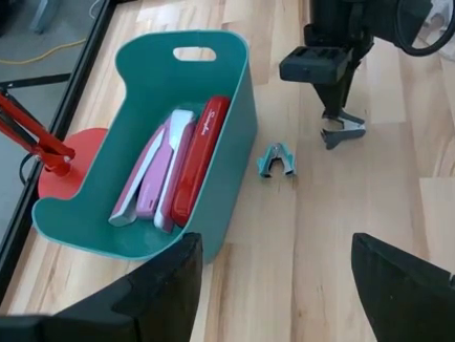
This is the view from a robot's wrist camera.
Operator: If the camera were level and pointing due south, would the pink-and-white stapler at <157, 168> be toward the west or east?
Robot: east
Operator: Counting items across the picture from one side, which side, right or left, should you count from for the red stapler at <198, 157> to be counted after the light teal staple remover at <277, 162>?
Robot: right
Operator: If image x increased to the left instead, would the x of the light teal staple remover at <277, 162> minus the x of the red stapler at <198, 157> be positive or negative?
Robot: negative
